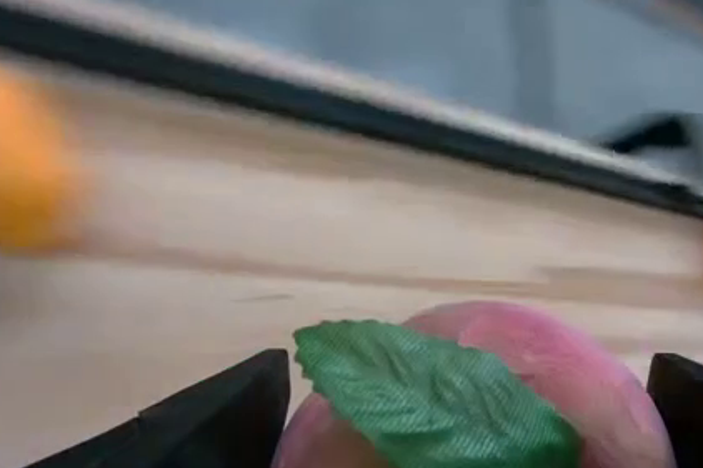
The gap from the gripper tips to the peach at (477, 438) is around 1.4 inches.
